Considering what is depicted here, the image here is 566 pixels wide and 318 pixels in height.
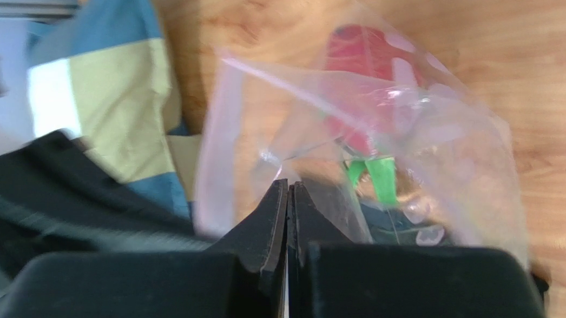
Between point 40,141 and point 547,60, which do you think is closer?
point 40,141

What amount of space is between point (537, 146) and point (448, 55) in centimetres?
10.8

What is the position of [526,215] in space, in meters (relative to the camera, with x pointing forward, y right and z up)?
(0.315, 0.222, -0.052)

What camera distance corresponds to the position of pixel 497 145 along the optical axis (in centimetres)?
30.6

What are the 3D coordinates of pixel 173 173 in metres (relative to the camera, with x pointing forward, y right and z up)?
(0.517, -0.161, -0.022)

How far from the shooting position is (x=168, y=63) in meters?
0.478

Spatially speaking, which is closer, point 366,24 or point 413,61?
point 413,61

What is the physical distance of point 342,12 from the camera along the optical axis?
1.181 feet

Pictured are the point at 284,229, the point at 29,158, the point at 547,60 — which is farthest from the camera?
the point at 547,60

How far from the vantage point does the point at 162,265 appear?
0.034 metres

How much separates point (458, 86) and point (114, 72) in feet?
1.363

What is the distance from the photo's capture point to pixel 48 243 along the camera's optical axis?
154 millimetres

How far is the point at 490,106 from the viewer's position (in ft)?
0.999

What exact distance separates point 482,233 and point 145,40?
450mm

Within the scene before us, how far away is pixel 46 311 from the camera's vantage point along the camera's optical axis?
0.032 meters

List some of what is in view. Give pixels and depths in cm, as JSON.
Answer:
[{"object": "pillow", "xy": [100, 90], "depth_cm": 47.1}]

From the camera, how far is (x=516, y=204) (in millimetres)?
317

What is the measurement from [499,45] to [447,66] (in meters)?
0.044
